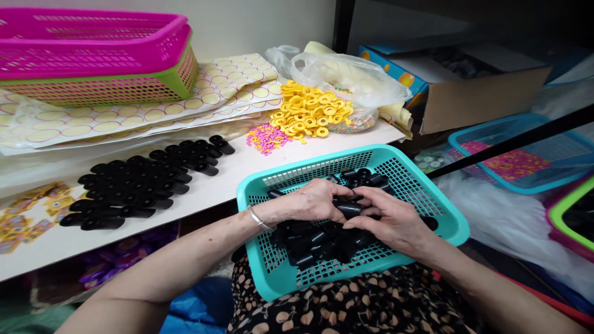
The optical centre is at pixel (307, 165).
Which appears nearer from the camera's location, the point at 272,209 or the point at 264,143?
the point at 272,209

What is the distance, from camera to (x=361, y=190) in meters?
0.219

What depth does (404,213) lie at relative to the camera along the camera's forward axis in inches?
6.69

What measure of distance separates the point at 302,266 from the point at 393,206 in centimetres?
19.9

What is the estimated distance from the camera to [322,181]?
0.205 m

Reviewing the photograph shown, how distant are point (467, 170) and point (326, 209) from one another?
57.2cm

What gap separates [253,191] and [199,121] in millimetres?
258

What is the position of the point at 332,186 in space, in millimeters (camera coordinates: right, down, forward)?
(34, 38, 205)

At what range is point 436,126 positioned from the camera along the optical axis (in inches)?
16.69

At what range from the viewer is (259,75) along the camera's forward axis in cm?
37.7

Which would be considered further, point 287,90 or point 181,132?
point 287,90

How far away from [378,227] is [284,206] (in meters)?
0.126

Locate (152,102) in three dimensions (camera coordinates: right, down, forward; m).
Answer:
(-0.349, -0.189, 0.330)

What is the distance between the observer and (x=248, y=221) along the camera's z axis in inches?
7.23

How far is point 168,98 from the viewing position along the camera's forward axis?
327 millimetres

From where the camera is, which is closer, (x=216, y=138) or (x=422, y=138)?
(x=216, y=138)

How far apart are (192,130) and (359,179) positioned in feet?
1.433

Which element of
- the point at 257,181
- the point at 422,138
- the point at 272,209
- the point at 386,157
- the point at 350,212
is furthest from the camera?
the point at 422,138

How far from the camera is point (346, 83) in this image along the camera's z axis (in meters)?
0.421

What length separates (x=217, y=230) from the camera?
0.181 metres

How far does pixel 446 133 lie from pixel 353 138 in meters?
0.365

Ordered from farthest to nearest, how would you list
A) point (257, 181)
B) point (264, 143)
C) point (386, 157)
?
point (264, 143) → point (386, 157) → point (257, 181)

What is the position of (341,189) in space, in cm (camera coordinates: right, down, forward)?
(5.0, 4.6, 21.5)
